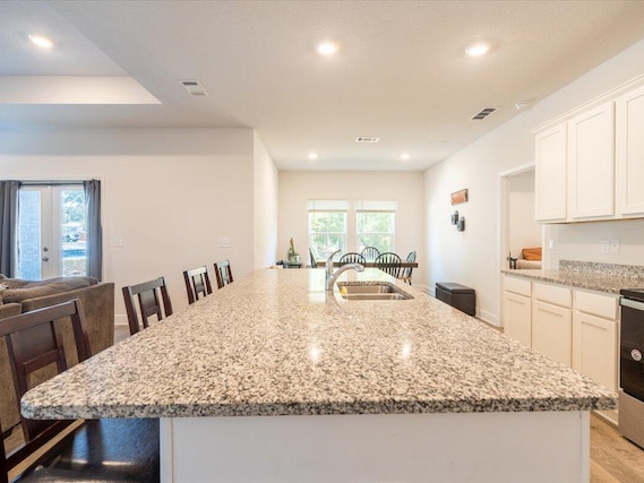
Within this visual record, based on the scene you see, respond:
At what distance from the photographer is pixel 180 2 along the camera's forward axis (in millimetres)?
2088

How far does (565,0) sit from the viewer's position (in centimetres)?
203

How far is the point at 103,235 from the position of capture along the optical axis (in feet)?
15.1

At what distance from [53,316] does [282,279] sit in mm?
1464

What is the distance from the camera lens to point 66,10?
7.17 ft

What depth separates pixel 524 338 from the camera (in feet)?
9.34

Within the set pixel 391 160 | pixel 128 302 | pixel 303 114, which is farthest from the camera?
pixel 391 160

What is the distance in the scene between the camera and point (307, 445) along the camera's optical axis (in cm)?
69

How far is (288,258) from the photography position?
7381 mm

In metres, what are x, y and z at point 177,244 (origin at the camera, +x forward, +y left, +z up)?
(4.60, 1.99, -0.05)

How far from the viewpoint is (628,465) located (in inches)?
68.6

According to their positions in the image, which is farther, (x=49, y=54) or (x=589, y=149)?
(x=49, y=54)

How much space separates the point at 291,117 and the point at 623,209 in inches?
130

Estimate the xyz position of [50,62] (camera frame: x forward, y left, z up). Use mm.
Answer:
(3438, 2774, 1826)

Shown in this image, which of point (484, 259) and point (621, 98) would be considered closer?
point (621, 98)

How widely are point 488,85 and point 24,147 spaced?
586cm

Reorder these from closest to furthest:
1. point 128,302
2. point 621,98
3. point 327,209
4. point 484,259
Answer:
point 128,302 → point 621,98 → point 484,259 → point 327,209

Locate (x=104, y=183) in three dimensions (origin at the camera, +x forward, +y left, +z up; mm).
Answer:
(4604, 2978, 790)

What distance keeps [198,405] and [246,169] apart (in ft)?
13.8

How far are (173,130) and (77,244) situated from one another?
83.5 inches

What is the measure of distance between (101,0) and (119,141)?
2.88 meters

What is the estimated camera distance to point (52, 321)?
1.15 m
